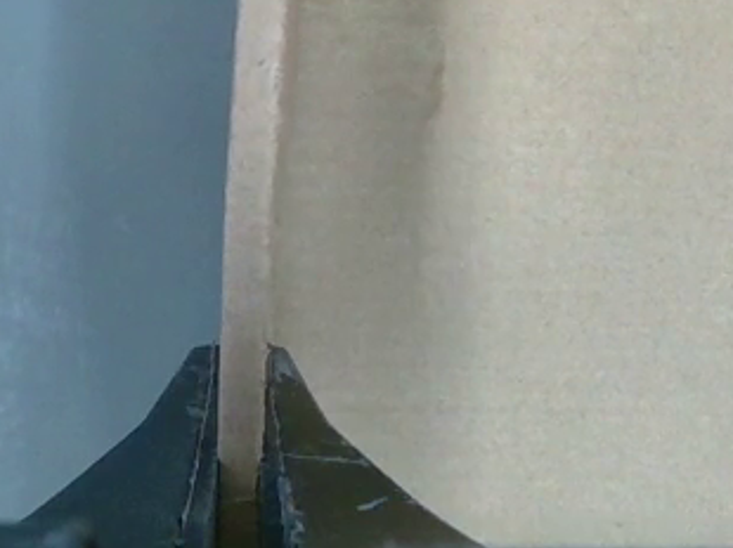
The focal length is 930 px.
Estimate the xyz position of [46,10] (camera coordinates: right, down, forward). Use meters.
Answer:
(-0.056, -0.046, 0.155)

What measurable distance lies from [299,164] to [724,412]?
87mm

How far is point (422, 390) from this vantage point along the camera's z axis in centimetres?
16.6

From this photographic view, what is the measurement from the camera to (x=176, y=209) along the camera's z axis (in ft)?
0.524

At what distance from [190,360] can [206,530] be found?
0.062 meters

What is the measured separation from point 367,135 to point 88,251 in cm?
5.3

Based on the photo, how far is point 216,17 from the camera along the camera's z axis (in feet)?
0.523

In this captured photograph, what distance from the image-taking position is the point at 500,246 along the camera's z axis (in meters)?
0.166

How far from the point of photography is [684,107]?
0.555ft

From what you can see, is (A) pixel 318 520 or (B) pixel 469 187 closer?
(A) pixel 318 520

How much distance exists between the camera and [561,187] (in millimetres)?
167

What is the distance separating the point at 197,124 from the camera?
0.524ft

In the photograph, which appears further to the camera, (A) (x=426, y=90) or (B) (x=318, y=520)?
(A) (x=426, y=90)

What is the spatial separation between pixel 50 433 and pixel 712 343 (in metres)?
0.118

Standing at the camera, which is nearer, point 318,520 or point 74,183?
point 318,520

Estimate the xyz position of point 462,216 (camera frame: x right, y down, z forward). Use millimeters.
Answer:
(16, -10, 165)

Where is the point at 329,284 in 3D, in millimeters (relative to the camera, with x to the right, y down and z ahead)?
(-7, 2, 162)

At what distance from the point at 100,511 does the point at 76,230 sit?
85mm

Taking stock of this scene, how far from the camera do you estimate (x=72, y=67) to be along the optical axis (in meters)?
0.156

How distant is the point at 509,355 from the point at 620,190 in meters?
0.035

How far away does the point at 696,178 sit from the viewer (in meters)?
0.170
